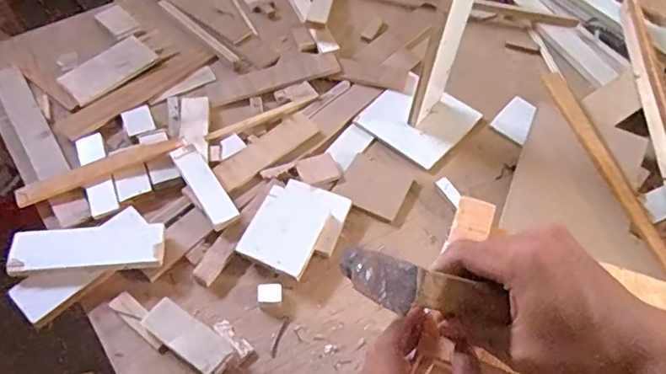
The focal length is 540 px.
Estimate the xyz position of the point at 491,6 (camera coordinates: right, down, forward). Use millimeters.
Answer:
(305, -347, 1036)

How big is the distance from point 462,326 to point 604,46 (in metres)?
0.847

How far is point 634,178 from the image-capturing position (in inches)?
32.87

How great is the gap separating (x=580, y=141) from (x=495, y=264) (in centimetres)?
59.5

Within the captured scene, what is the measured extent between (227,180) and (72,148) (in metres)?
0.259

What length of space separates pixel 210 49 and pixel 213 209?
370 millimetres

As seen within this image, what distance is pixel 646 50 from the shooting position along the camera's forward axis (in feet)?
3.025

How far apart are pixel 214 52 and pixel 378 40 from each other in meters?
0.301

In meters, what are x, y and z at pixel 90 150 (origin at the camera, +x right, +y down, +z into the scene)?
(-0.370, -0.056, 0.824)

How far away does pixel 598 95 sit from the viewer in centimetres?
91.5

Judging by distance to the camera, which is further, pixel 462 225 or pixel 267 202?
pixel 267 202

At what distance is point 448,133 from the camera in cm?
87.9

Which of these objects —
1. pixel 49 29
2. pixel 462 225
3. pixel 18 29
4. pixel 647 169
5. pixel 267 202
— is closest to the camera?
pixel 462 225

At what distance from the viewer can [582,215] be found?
2.570 ft

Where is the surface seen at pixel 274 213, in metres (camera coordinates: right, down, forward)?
(-0.082, 0.037, 0.757)

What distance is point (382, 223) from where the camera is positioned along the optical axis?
0.785 m

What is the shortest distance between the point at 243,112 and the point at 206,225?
22.0 centimetres

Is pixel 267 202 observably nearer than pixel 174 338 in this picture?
No

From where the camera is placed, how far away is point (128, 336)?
2.211ft

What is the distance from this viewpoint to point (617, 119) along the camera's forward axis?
0.877 meters

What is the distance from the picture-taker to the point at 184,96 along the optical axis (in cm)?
91.6

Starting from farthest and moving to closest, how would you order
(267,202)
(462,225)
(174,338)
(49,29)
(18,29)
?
1. (18,29)
2. (49,29)
3. (267,202)
4. (174,338)
5. (462,225)

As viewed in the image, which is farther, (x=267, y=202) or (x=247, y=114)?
(x=247, y=114)
